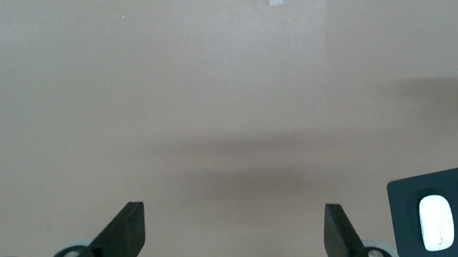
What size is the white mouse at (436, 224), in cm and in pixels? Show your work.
True size ≈ 10.8 cm
Edge pixels: (433, 194), (440, 250)
Apparent size = √((440 − 433)² + (250 − 194)²) = 56 px
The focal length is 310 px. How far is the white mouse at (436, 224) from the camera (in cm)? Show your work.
Depth = focal length × true size ÷ apparent size = 310 × 10.8 ÷ 56 = 59.8 cm
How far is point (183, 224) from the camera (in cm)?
59.1
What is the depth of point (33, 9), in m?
0.552
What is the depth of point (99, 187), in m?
0.583
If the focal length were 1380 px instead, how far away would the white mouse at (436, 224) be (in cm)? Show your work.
Depth = focal length × true size ÷ apparent size = 1380 × 10.8 ÷ 56 = 266.1 cm
